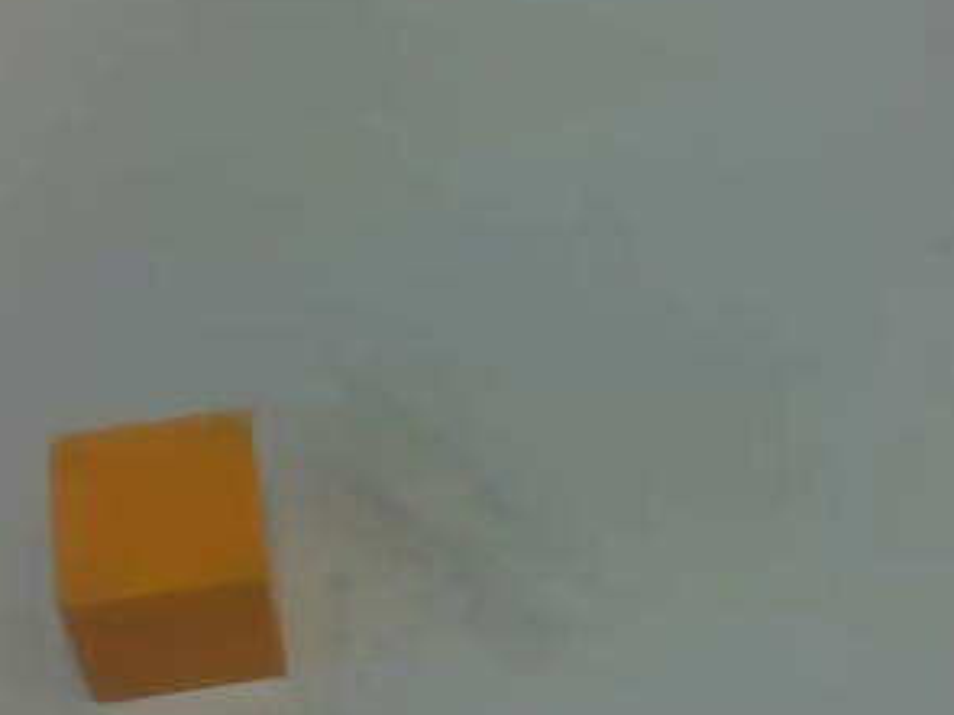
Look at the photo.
Please work out how wide the cube at x=156, y=499 is. Answer: 3.8 cm.
What's the real length of the cube at x=156, y=499, longest dimension? Answer: 5.4 cm.
How far does the cube at x=156, y=499 lie from the point of view of this shot? Answer: 37.5 cm.
